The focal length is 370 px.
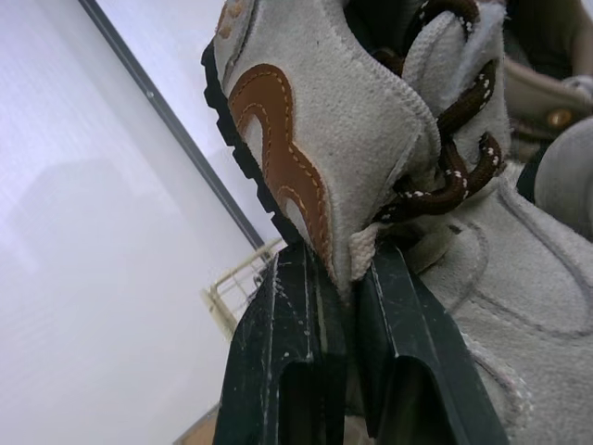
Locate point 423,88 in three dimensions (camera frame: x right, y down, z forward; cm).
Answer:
(2.6, -2.8, 7.7)

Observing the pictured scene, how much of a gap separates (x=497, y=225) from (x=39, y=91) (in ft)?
2.722

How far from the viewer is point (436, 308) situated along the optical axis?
0.066 m

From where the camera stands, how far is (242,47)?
100mm

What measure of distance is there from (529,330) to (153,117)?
0.824 metres

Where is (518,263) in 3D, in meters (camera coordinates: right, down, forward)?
(0.052, 0.010, 0.086)

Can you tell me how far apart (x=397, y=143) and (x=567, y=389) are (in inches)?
2.15

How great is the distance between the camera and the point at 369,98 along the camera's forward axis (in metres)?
0.071

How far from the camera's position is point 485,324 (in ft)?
0.258

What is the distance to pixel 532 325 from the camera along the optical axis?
2.99 inches

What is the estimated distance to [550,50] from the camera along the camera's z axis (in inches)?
7.59

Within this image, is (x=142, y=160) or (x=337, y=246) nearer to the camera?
(x=337, y=246)

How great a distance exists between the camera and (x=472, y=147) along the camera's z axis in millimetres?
85

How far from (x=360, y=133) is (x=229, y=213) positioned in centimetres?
75.7

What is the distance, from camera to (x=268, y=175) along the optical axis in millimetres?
93

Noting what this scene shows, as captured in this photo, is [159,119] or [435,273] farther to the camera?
[159,119]

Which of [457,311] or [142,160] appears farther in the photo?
[142,160]

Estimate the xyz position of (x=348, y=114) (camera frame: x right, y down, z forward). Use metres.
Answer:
(0.010, -0.022, 0.074)

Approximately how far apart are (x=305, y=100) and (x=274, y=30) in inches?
0.94

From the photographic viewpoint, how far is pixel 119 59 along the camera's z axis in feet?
2.485
